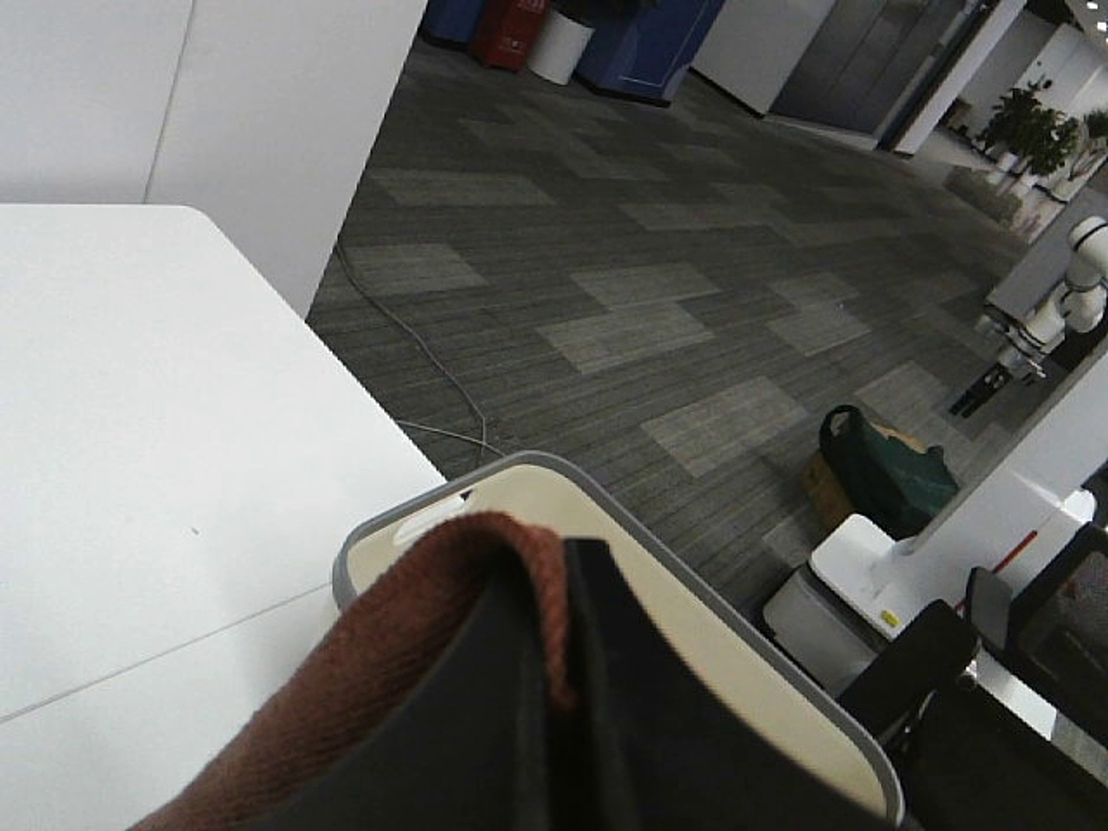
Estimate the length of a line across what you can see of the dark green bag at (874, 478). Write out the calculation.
Physical span: about 27.6 cm
Edge pixels: (854, 508), (901, 439)
Span in the image = sqrt((901 - 854)^2 + (508 - 439)^2) = 83 px
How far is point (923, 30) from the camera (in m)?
7.450
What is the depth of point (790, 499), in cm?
285.0
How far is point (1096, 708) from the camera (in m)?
1.465
